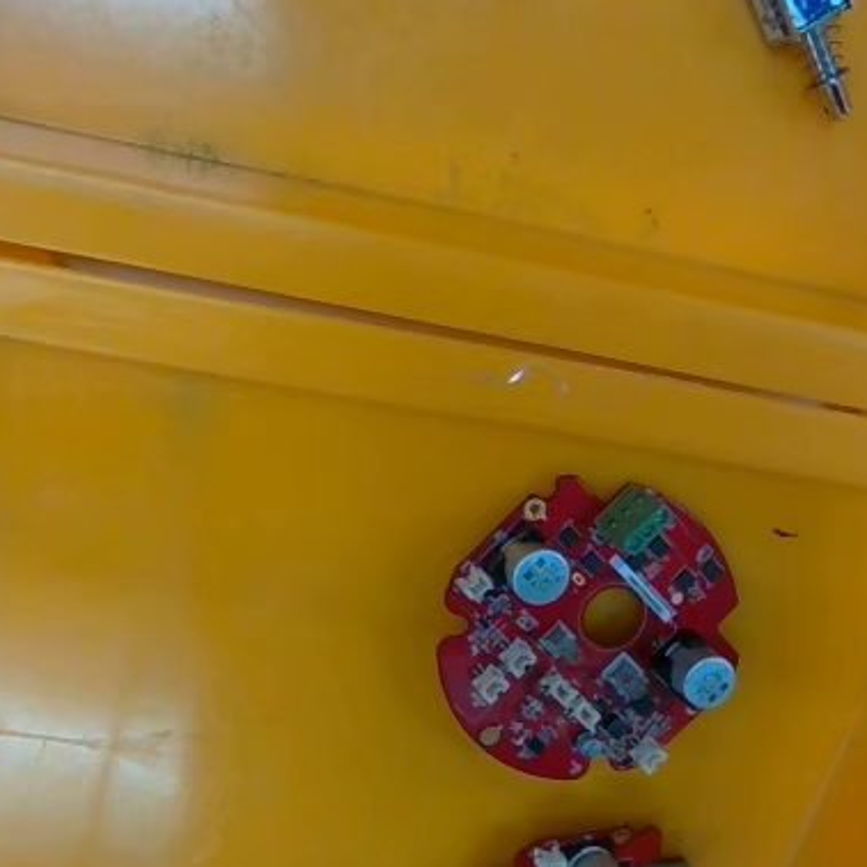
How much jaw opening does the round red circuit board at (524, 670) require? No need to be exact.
about 9 centimetres
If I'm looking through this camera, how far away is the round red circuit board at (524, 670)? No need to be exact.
about 26 centimetres
